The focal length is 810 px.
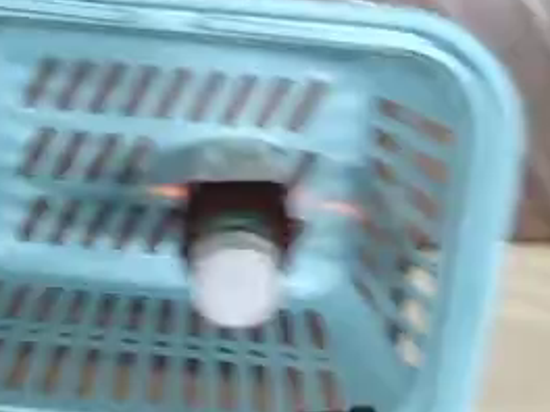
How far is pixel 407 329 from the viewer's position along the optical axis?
1.434 ft

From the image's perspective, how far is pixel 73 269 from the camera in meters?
0.546

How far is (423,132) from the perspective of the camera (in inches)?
17.17

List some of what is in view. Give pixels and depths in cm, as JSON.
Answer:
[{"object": "Oriental Leaf bottle", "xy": [232, 256], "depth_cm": 34.7}]

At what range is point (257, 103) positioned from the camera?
0.530 meters

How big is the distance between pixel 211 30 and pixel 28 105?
21.5 centimetres

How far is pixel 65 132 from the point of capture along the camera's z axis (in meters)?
0.524

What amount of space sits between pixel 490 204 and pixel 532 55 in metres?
0.202

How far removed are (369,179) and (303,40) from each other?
0.184 meters

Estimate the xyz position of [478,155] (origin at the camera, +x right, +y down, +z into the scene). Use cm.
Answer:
(8.9, -2.3, 37.2)

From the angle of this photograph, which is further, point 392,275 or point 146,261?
point 146,261

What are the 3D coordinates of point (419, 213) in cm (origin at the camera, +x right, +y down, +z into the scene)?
(7.4, 0.3, 43.5)

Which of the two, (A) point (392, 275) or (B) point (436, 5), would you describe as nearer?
(A) point (392, 275)

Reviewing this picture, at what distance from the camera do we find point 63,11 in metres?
0.339

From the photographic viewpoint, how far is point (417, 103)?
17.18 inches

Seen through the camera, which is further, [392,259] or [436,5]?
[436,5]

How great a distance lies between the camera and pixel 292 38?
0.354 m

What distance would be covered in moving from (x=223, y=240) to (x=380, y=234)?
0.537ft
